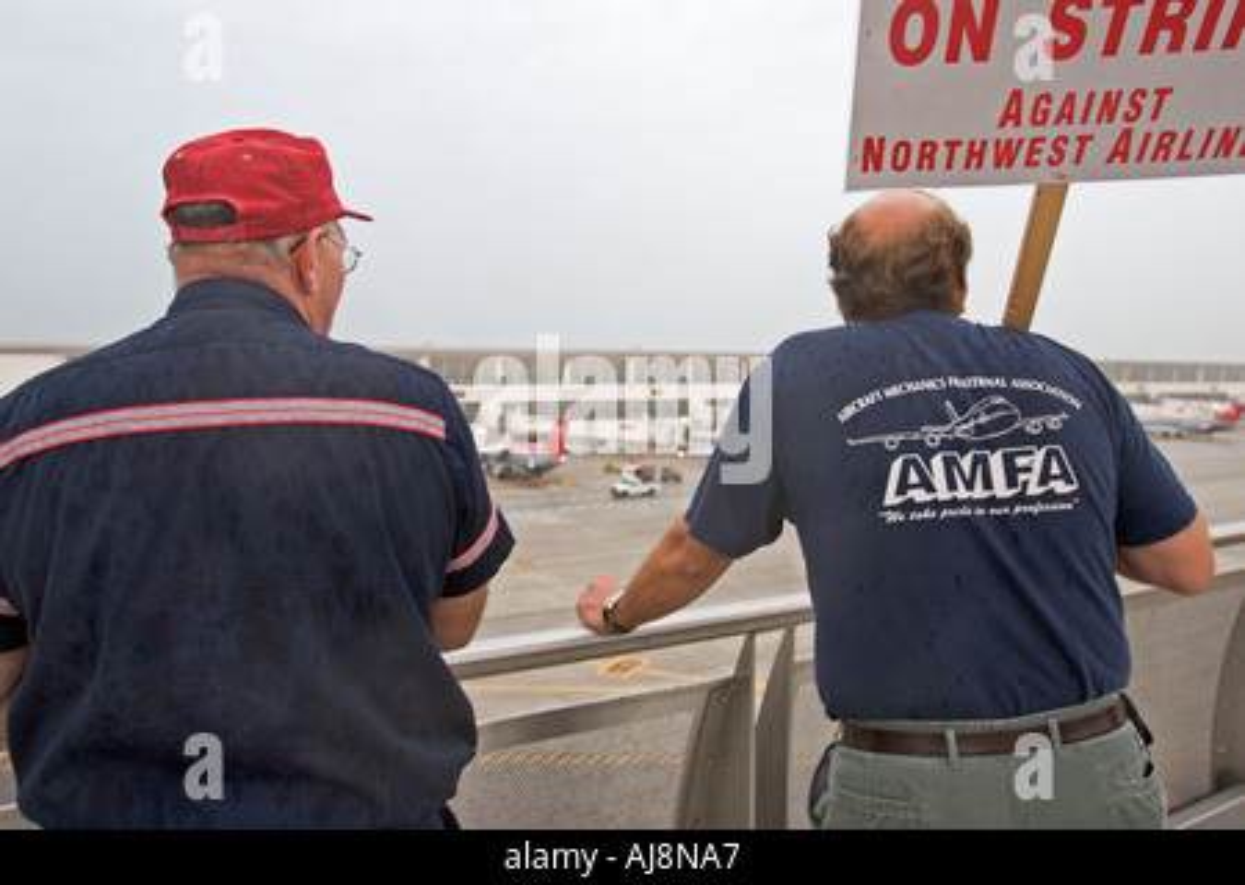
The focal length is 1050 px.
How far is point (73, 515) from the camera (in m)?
1.037
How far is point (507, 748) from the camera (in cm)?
157.4
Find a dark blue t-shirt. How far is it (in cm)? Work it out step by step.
Location: (944, 513)
Endpoints: (745, 396), (1121, 618)
Size in pixels = √((1121 − 745)² + (618 − 396)²) = 437 px
True size ≈ 52.4 cm
Distance from the camera = focal length × true size ÷ size in pixels = 1050 × 52.4 ÷ 437 = 125.9 cm
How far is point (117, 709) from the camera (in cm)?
103.7
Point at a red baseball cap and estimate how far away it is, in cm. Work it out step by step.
Location: (253, 186)
Endpoints: (164, 183), (369, 217)
Size in pixels = √((369 − 164)² + (217 − 183)²) = 208 px
True size ≈ 23.4 cm
Distance from the camera = focal length × true size ÷ size in pixels = 1050 × 23.4 ÷ 208 = 118.1 cm
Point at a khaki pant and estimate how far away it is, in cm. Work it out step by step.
Location: (994, 784)
Endpoints: (812, 789), (1157, 778)
Size in pixels = √((1157 − 812)² + (789 − 778)²) = 345 px
True size ≈ 41.0 cm
Distance from the camera = focal length × true size ÷ size in pixels = 1050 × 41.0 ÷ 345 = 124.8 cm
